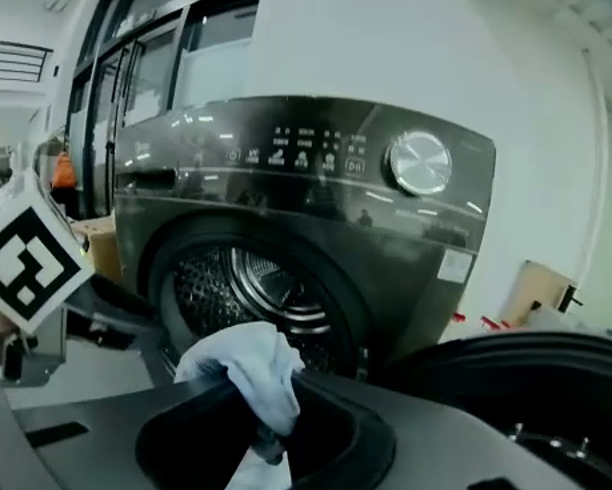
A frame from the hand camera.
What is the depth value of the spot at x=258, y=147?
The spot at x=258, y=147 sits about 21.4 cm away.
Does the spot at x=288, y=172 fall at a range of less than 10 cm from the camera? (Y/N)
N.
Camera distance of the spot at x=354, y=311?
Close to 24.7 cm.
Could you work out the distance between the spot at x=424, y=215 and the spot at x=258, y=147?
Roughly 19.3 cm in a straight line.
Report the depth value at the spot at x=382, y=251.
Roughly 21.8 cm.
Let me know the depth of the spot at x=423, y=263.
Estimated at 21.5 cm.
